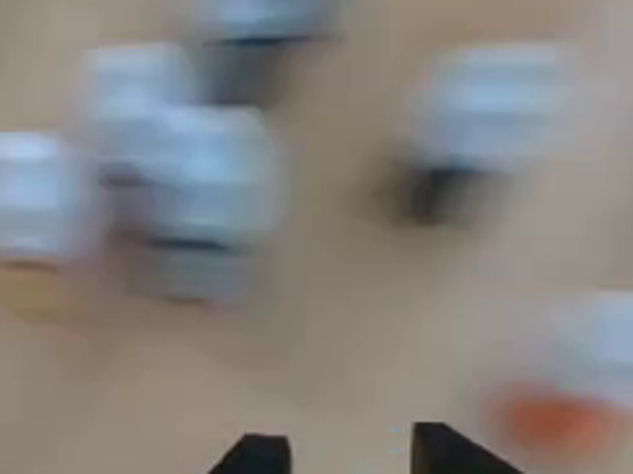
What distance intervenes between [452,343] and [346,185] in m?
0.044

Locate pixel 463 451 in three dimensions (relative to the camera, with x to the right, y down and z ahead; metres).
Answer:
(0.017, 0.025, 0.096)

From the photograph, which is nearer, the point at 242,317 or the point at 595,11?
the point at 242,317

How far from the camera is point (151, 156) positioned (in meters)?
0.145

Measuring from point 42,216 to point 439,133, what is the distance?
75 mm

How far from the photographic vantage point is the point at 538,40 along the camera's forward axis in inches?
8.91

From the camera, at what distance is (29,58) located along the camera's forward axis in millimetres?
200

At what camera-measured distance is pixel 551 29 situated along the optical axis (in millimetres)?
229

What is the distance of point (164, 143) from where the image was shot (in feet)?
0.467

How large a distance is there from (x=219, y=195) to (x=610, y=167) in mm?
106

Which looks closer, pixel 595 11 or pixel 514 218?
pixel 514 218

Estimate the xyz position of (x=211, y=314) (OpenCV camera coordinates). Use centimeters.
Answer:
(-2.2, 1.7, 17.6)

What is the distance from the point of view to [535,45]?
8.86 inches

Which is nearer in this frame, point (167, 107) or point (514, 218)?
point (167, 107)

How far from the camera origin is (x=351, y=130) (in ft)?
0.669

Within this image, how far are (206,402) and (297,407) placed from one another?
0.018 m

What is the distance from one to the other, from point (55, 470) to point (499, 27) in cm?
15.5

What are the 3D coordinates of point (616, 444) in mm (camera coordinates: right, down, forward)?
(62, 44, 176)

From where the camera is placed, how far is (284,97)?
0.206 m

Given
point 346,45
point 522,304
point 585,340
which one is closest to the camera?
point 585,340

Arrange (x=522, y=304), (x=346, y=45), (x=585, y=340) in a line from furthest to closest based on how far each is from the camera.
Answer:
(x=346, y=45) → (x=522, y=304) → (x=585, y=340)

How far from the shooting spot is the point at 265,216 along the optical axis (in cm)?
18.9

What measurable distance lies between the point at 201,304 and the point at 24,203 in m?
0.049
